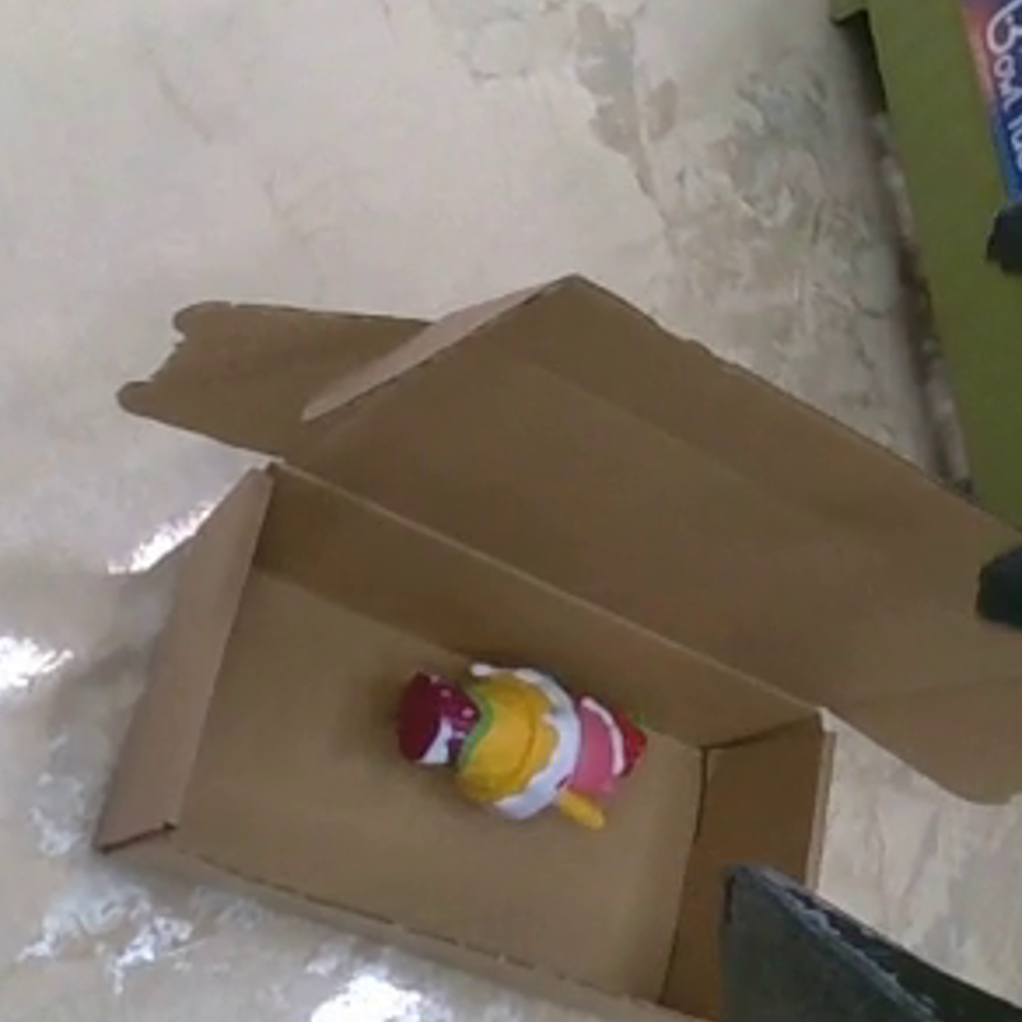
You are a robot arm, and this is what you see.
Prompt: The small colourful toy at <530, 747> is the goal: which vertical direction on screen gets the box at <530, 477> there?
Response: down

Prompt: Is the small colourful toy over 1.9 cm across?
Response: yes

